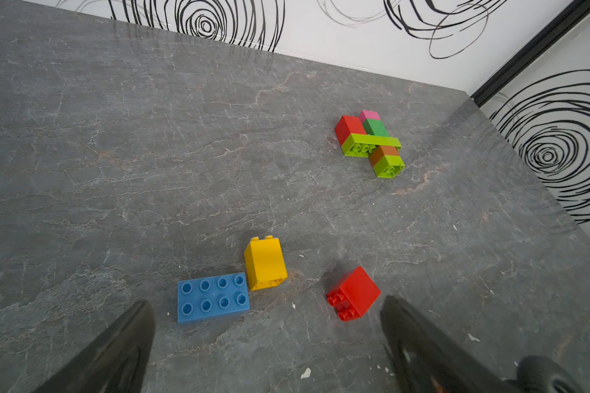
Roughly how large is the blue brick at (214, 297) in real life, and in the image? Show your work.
Physical span ≈ 6.3 cm
Edges: (177, 302), (248, 293)
Span in the image = √((248 - 177)² + (302 - 293)²) = 72 px
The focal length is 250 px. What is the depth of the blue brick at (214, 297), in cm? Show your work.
Distance = focal length · physical span / span in the image = 250 · 6.3 / 72 = 21.9 cm
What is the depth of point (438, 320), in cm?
29.7
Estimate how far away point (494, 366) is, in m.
0.286
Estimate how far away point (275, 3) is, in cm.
47.2
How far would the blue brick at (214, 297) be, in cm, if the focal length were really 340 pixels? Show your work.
Distance = focal length · physical span / span in the image = 340 · 6.3 / 72 = 29.8 cm
